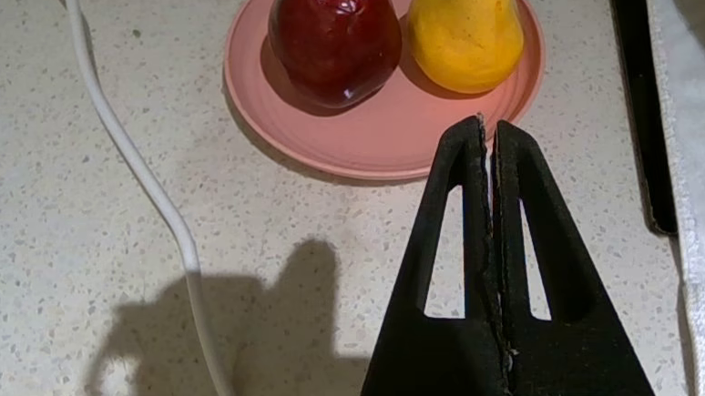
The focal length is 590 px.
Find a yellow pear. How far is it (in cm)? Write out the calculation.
Pixel: (464, 15)
Opposite edges: (408, 27), (518, 17)
Span in the image = sqrt((518 - 408)^2 + (27 - 17)^2) = 110 px
Real span ≈ 6.2 cm
Depth = focal length * real span / span in the image = 590 * 6.2 / 110 = 33.3 cm
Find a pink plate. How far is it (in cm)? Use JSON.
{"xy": [371, 142], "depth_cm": 33.2}
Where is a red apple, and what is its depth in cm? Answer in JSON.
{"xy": [334, 30], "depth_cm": 28.8}
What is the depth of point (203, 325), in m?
0.276
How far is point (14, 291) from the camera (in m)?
0.286
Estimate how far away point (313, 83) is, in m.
0.304
